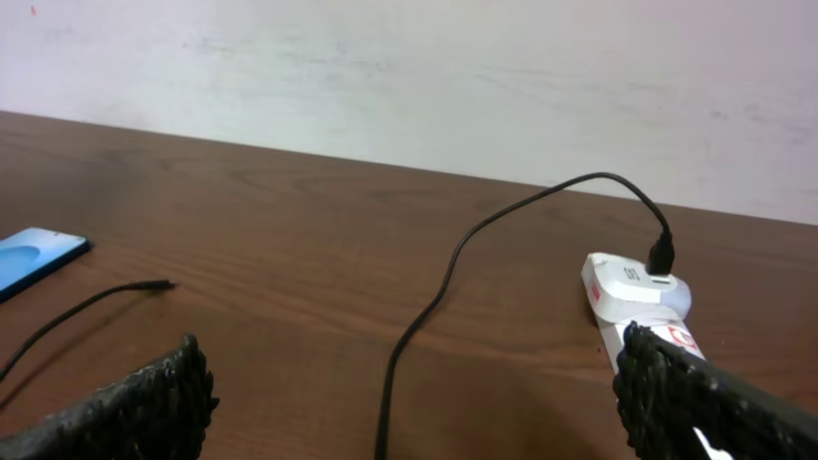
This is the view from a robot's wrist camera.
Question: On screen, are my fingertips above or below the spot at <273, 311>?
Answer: below

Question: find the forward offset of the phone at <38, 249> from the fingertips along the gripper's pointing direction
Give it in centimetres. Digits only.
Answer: 26.2

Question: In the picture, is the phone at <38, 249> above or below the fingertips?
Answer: above

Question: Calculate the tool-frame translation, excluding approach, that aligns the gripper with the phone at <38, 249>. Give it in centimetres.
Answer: 34.0 left; 10.4 down

